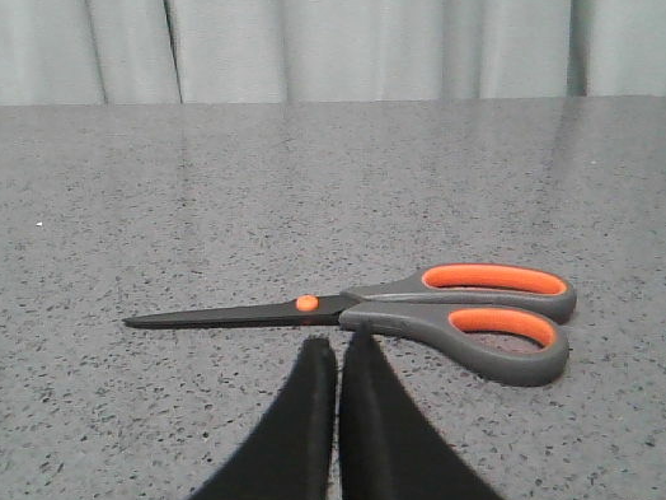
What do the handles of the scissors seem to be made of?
They look like they are made of plastic.
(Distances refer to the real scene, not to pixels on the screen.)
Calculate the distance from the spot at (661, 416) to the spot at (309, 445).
about 7.8 inches
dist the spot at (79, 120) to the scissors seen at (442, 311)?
about 16.5 inches
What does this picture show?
A closed pair of grey and orange scissors lies on a speckled grey surface, with dark gripper fingers reaching in from the bottom.
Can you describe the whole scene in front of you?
I see a speckled grey surface with a pair of scissors lying on it, their dark blades pointing left and their grey and orange handles to the right. Behind the surface is a pale backdrop with vertical folds or panels. The dark fingers of my gripper are visible at the bottom of the view.
